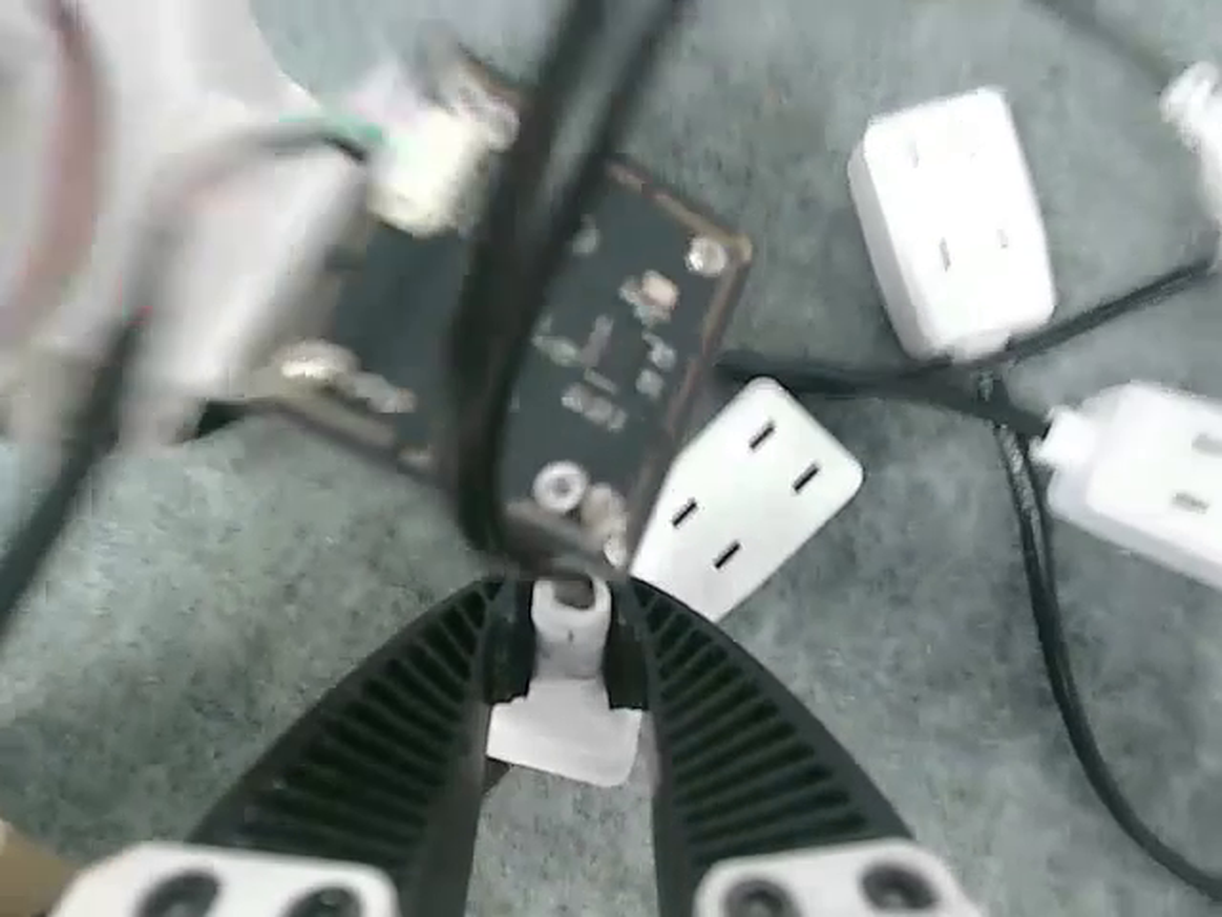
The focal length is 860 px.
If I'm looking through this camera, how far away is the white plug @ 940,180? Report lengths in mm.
176
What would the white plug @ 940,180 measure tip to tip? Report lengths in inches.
2
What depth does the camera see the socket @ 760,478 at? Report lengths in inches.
7
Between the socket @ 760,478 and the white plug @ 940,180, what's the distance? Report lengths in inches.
3
